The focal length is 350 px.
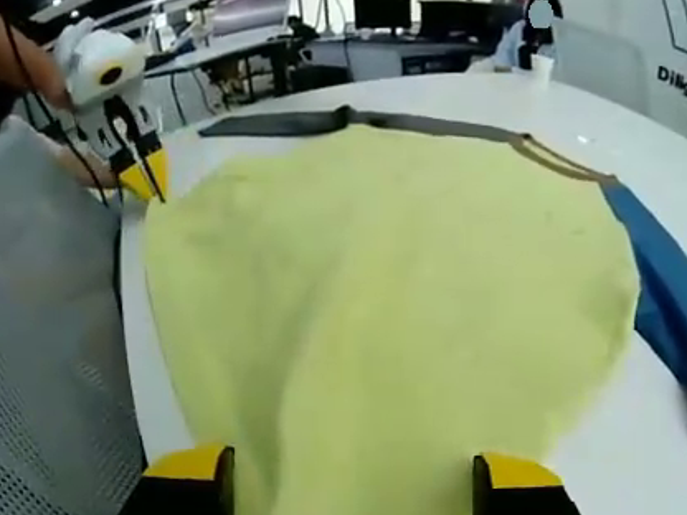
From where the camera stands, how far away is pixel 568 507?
2.31 inches

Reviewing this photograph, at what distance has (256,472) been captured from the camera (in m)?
0.114

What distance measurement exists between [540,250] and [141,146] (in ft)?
1.134

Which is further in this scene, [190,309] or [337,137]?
[337,137]

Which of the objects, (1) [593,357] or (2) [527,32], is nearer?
(1) [593,357]

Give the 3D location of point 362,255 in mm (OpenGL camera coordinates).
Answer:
(12, 2, -213)

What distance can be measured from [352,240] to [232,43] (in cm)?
67.2

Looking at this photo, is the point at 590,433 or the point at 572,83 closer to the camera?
the point at 590,433

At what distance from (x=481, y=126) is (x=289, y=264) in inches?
13.28

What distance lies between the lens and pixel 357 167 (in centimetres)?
31.2

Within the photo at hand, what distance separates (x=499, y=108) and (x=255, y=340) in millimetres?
542

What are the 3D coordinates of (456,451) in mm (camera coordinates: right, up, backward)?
(44, -74, -115)

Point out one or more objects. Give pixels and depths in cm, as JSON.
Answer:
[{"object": "garment", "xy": [393, 311], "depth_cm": 17.5}]

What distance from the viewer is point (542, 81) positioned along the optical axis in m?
0.790

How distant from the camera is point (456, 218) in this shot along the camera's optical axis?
0.240m

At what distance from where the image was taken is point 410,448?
11.9cm

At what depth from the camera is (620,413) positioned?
11.4 cm

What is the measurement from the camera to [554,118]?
0.480 meters
